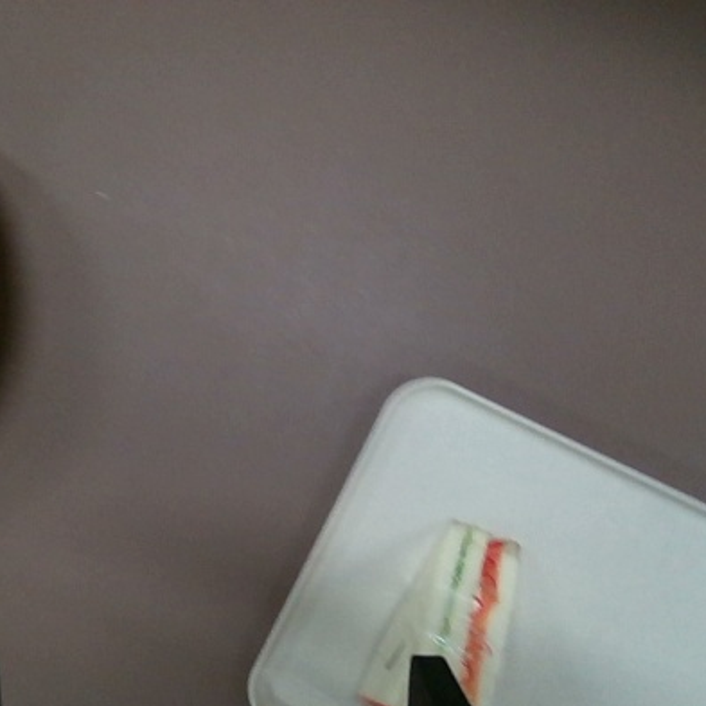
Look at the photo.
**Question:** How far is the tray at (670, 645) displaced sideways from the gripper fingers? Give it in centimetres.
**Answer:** It comes to 28.0 cm right.

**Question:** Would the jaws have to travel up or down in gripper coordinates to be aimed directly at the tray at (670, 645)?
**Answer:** Move the gripper down.

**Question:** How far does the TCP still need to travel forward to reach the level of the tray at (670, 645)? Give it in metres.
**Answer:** Approximately 0.268 m.

